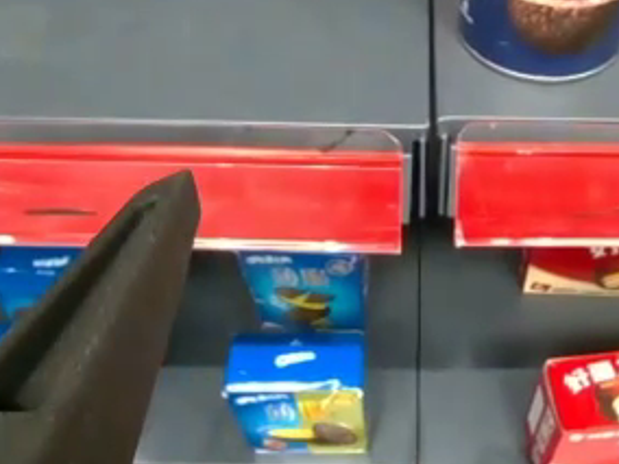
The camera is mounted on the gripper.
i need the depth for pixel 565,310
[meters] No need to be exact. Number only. 0.64
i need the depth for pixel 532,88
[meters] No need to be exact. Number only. 0.27
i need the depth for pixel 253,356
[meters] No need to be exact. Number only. 0.52
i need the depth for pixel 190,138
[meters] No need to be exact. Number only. 0.28
